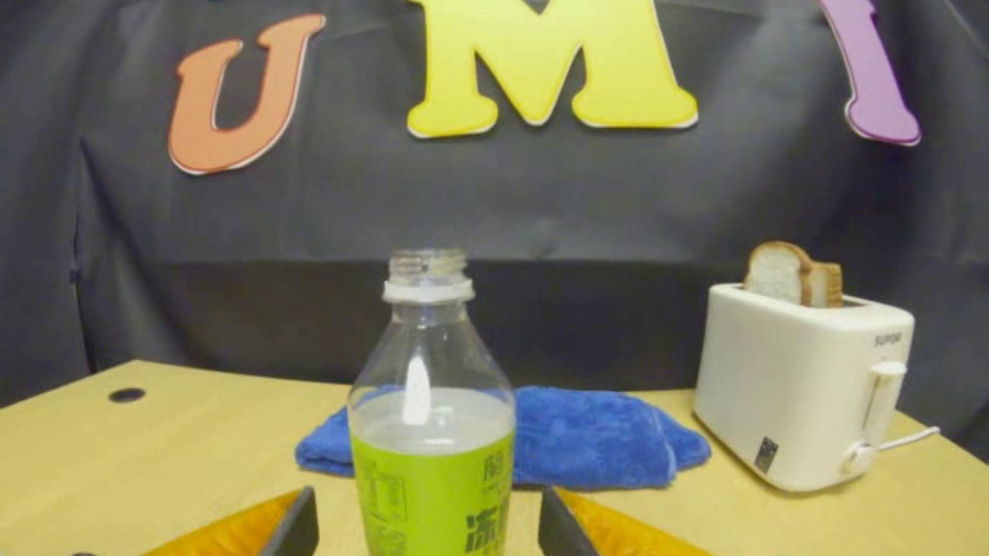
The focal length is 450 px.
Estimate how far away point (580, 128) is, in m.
0.461
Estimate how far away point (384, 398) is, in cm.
13.8
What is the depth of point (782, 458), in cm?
24.4
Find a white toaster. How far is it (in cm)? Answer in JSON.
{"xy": [804, 366], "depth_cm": 23.4}
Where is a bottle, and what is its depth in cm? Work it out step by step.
Position in the image: (434, 405)
Opposite edges: (352, 442), (512, 442)
Apparent size = 512 - 352 = 160 px
Real size ≈ 5.2 cm
Depth = focal length × real size / apparent size = 450 × 5.2 / 160 = 14.6 cm
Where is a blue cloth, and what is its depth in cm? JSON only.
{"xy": [601, 442], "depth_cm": 33.4}
